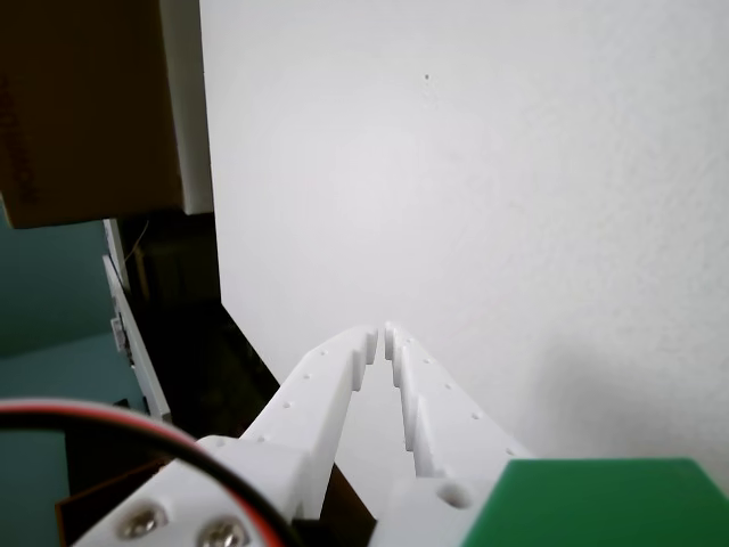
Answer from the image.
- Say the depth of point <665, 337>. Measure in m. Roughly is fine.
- Approximately 0.13 meters.
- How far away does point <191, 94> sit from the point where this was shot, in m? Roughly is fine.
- 0.63 meters from the camera.
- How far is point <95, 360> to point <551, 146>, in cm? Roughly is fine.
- I get 365 centimeters.
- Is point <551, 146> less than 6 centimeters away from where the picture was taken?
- no
